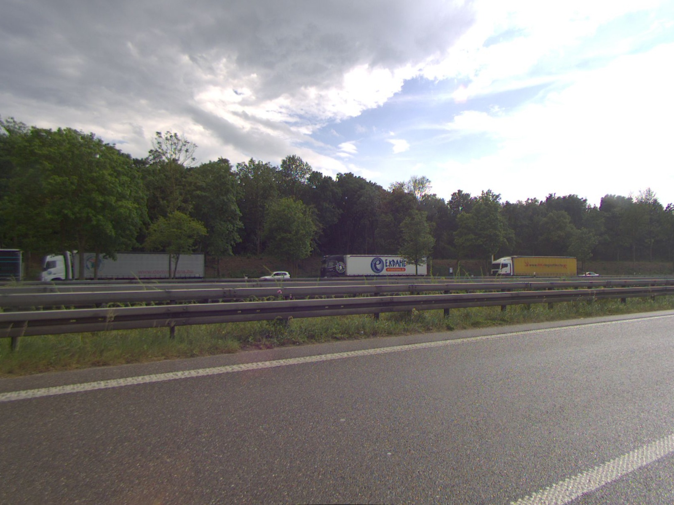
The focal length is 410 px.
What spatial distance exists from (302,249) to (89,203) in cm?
1811

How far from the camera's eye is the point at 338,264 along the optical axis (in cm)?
5942

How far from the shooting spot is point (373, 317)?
8.27 meters

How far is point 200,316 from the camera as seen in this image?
653 cm

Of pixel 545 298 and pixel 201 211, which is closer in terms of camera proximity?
pixel 545 298

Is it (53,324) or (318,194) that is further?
(318,194)

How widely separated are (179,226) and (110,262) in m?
20.8

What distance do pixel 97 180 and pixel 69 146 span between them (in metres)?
3.17

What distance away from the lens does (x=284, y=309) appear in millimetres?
7330

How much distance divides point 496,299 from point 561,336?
244 centimetres

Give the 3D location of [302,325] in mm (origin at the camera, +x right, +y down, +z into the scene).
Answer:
(-634, 1297, 7722)

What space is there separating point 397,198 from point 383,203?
3.64 m

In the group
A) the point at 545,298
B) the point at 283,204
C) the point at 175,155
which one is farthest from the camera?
the point at 283,204

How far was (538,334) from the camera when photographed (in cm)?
811

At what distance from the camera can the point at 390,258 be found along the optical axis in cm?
6253

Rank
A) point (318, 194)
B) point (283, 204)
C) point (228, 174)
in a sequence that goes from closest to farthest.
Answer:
point (283, 204) < point (228, 174) < point (318, 194)

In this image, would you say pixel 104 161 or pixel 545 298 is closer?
pixel 545 298

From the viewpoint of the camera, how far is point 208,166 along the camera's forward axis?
6833 centimetres

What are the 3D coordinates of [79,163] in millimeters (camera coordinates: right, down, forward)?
(-19450, -6513, 31850)

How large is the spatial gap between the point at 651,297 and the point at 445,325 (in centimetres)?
990

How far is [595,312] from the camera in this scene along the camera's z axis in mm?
11402

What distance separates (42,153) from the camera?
31595 mm

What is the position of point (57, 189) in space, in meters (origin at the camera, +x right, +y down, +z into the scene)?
(-21.68, -4.70, 32.67)
